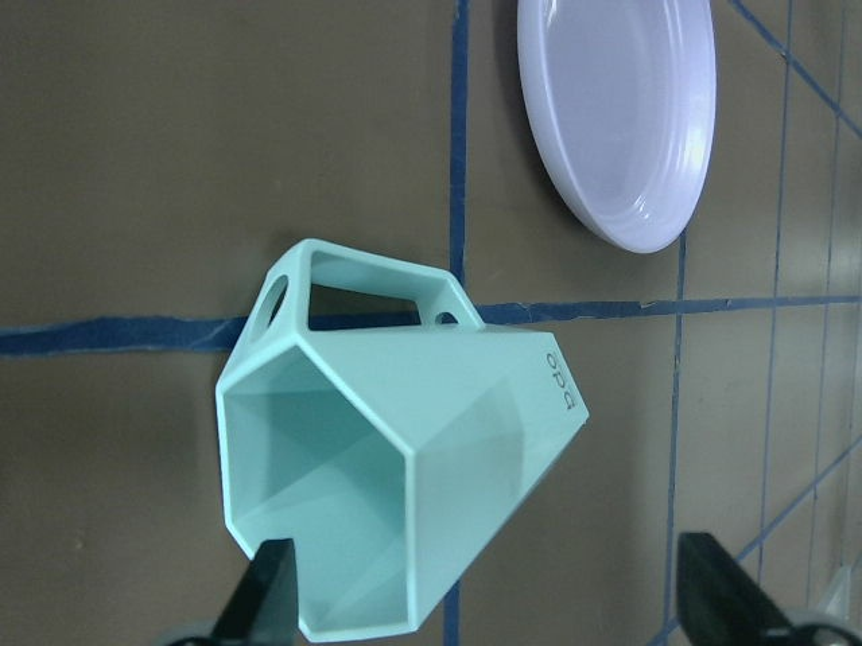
[request] fingers -> the plate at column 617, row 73: lateral, vertical, depth (cm)? No need to be exact. Digits only. Use signs: + is right and up and forward.
[reply] +9, +18, +21
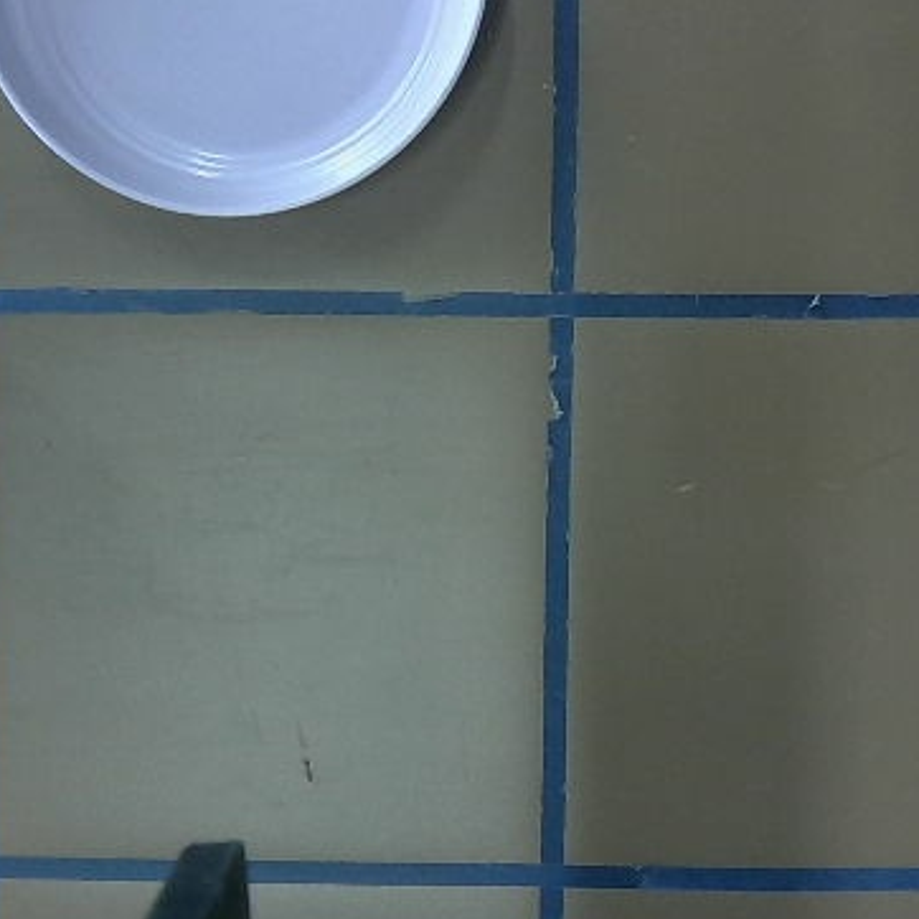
[request] fingers -> the plate at column 229, row 16: lateral, vertical, depth (cm)? No need to be exact. Digits only. Positive means right and up and forward.
[reply] -13, +19, +33
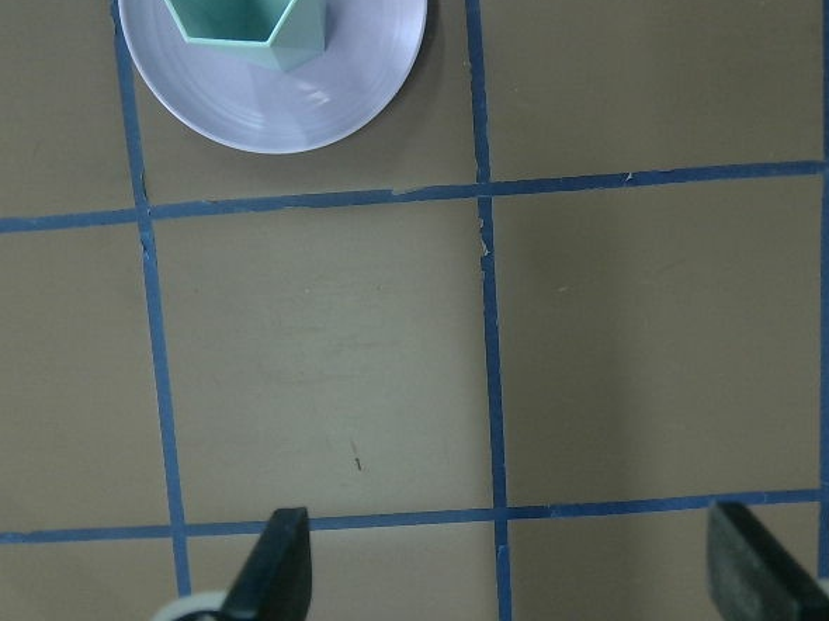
[request] fingers -> the plate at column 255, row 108: lateral, vertical, depth (cm)? No need to be exact. Digits only. Use signs: + is right and up and forward.
[reply] -15, +15, +30
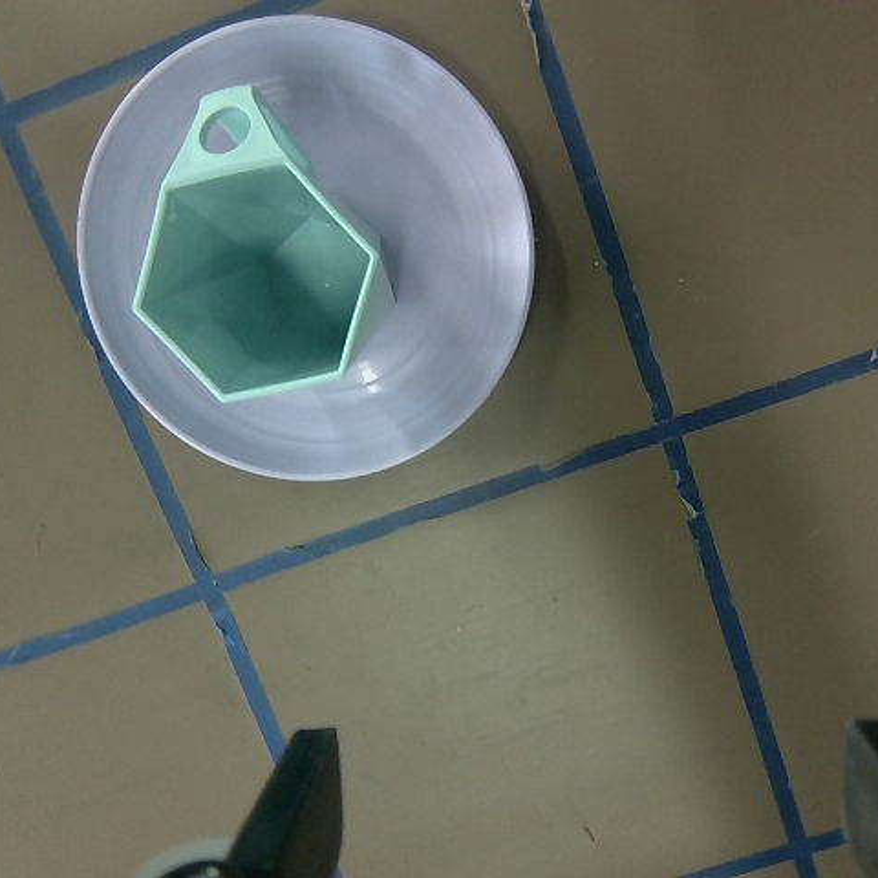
[request] fingers -> the plate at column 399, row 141: lateral, vertical, depth (cm)? No need to be exact. Digits only. Positive means right and up and forward.
[reply] -7, +17, +24
